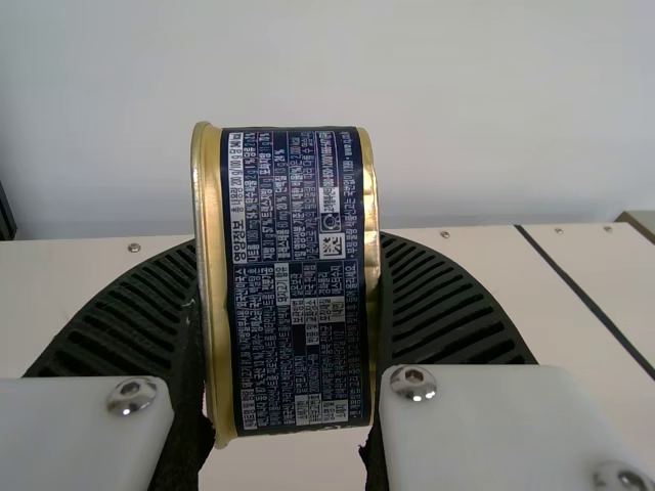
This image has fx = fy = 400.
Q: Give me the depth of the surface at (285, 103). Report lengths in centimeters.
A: 46.1 centimeters
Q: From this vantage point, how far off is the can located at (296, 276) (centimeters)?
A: 10.3 centimeters
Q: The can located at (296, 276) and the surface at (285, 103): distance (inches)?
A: 15.6 inches
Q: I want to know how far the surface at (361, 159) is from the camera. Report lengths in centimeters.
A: 10.5 centimeters
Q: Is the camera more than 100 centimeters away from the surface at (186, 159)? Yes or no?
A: no
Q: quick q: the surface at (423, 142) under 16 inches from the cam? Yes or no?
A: no
